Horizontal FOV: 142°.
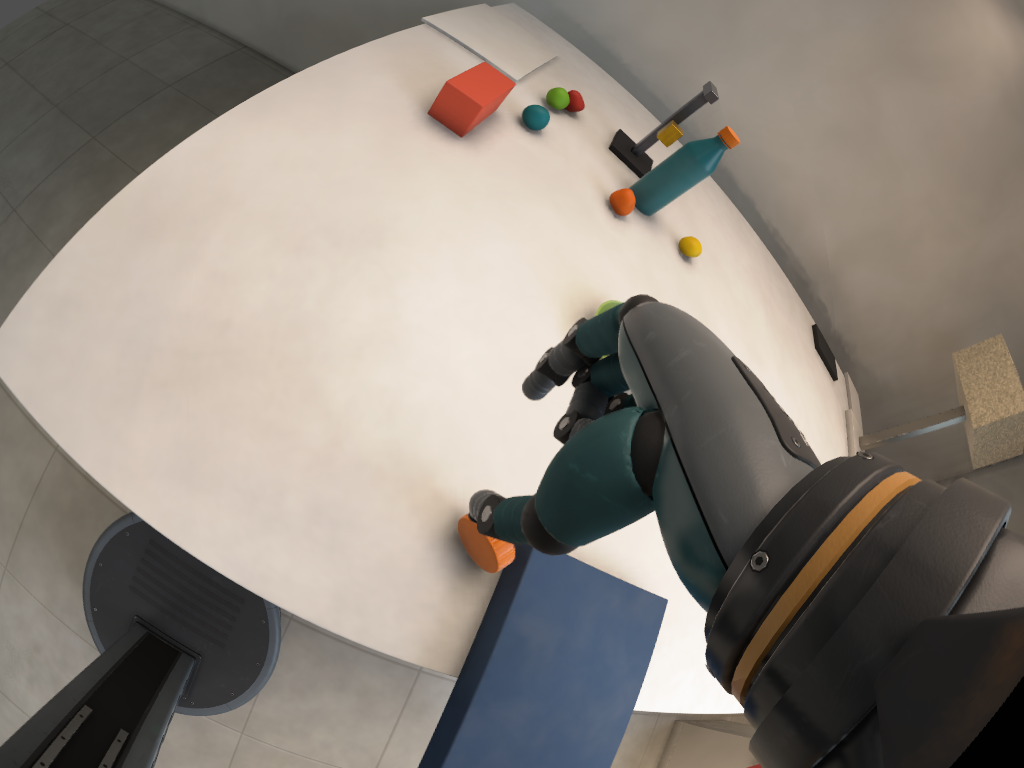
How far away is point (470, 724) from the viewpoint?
248mm

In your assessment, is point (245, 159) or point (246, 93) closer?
point (245, 159)

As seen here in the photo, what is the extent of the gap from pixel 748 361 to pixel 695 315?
0.631 ft

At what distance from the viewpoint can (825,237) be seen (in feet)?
3.563

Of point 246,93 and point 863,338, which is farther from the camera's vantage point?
point 863,338

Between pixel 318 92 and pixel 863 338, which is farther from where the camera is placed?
pixel 863 338

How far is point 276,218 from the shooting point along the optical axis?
1.042 feet

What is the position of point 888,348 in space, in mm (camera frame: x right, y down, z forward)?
(1629, -154, 1263)

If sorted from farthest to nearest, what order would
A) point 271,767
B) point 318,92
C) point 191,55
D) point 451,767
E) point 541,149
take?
point 191,55 > point 271,767 > point 541,149 > point 318,92 > point 451,767

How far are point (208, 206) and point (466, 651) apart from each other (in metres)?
0.457

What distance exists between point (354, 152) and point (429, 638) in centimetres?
48.3

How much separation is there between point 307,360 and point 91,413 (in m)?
0.190

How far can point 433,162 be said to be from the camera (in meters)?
0.438

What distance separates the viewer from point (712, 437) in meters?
0.079

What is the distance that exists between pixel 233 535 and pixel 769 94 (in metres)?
1.455

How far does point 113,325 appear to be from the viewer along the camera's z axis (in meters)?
0.216

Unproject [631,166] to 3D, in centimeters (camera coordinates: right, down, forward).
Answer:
(22.9, -41.8, 69.7)

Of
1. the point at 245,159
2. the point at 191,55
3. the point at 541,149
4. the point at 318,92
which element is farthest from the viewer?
the point at 191,55

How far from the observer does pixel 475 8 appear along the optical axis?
2.067ft

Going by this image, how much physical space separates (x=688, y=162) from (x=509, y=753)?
78.1cm

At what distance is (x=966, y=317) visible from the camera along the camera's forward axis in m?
0.930

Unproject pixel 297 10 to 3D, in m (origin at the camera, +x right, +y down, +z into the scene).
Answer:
(-0.824, -1.434, 0.970)

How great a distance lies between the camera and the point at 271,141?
33.0 cm
